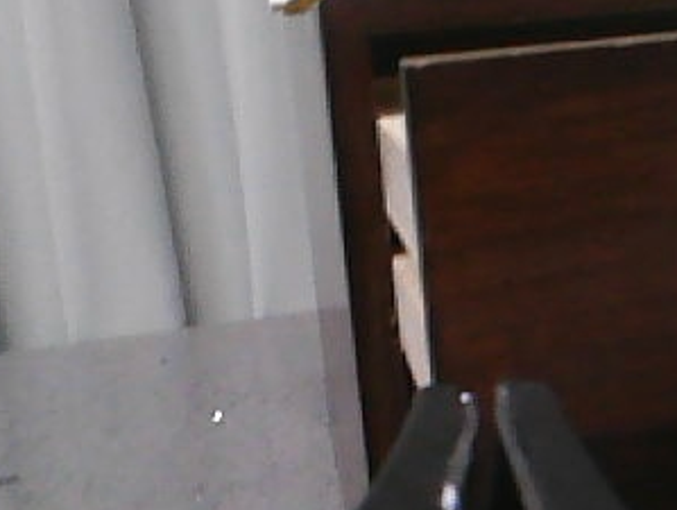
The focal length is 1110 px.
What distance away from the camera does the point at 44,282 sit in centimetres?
86.4

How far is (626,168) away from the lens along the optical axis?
8.29 inches

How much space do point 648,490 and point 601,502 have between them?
243mm

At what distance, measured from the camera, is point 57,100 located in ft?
2.679

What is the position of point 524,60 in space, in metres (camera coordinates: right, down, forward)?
(0.035, -0.036, 0.205)

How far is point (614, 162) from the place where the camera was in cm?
21.0

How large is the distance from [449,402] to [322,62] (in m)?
0.193

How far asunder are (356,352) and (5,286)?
62.0 centimetres

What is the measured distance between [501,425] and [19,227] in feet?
2.602

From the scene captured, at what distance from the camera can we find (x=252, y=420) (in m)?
0.637

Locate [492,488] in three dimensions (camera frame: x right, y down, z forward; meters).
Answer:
(0.014, 0.021, 0.100)

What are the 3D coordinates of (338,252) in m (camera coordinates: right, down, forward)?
(0.000, -0.001, 0.303)

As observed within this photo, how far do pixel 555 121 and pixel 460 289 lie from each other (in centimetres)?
3.7

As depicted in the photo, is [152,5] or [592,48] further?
[152,5]

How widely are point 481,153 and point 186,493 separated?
1.245 feet

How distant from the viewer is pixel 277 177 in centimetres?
84.7

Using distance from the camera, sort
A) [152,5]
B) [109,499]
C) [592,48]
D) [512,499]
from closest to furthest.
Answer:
[512,499], [592,48], [109,499], [152,5]

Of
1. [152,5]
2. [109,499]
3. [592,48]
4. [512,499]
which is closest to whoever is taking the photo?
[512,499]

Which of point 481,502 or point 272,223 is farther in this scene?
point 272,223

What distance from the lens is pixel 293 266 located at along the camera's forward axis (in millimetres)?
862

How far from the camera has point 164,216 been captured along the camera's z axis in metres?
0.859

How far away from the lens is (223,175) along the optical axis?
864 mm
